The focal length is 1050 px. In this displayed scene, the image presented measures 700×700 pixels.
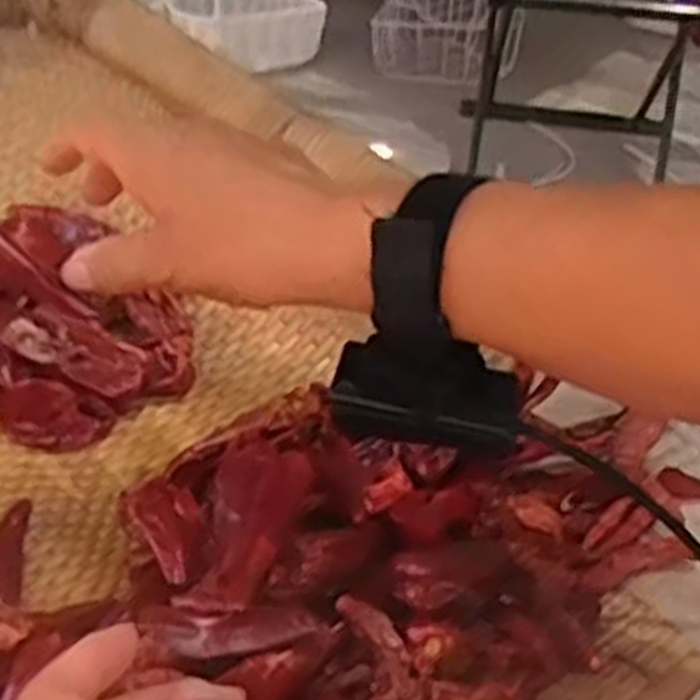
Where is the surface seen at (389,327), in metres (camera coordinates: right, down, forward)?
(0.014, -0.006, 0.375)

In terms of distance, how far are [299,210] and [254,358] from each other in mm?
241

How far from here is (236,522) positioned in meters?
0.423

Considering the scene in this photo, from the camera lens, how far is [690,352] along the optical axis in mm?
326

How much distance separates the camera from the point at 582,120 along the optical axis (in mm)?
1948

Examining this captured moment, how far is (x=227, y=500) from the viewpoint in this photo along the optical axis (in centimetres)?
43.9

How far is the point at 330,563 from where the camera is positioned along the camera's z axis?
416 millimetres

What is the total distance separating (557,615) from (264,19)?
1.772m

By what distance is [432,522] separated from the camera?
1.464 feet

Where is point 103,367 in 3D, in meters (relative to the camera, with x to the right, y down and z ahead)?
(-0.131, 0.011, 0.560)

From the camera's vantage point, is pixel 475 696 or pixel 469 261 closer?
pixel 469 261

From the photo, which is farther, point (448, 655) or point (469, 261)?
point (448, 655)

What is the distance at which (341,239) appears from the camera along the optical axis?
0.365 meters

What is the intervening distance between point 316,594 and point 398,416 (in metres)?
0.081

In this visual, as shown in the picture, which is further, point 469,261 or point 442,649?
point 442,649

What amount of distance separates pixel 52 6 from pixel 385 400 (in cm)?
44.6

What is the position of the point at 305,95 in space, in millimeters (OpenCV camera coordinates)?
(-84, -453, 2018)

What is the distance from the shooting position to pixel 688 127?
1.934m

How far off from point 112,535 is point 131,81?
31.6 cm

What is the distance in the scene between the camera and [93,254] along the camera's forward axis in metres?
0.428

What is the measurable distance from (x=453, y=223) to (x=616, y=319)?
0.204ft
